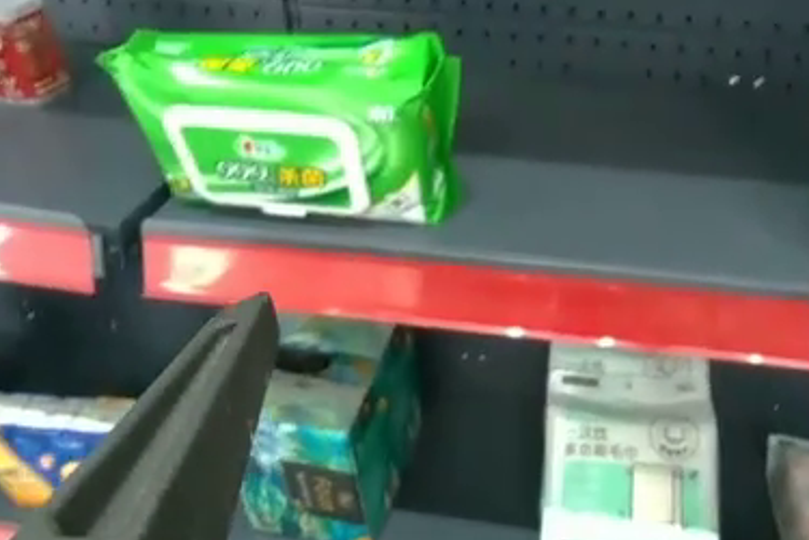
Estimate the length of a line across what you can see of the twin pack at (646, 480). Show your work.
True span ≈ 17.2 cm
Edges: (545, 475), (718, 484)
Span in pixels = √((718 − 545)² + (484 − 475)²) = 173 px
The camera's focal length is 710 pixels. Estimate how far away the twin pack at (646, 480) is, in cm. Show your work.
Distance = focal length × true span ÷ span in pixels = 710 × 17.2 ÷ 173 = 70.6 cm
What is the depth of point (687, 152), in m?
0.545
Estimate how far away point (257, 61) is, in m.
0.412
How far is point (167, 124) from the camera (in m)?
0.419
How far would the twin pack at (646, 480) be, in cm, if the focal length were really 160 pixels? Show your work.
Distance = focal length × true span ÷ span in pixels = 160 × 17.2 ÷ 173 = 15.9 cm
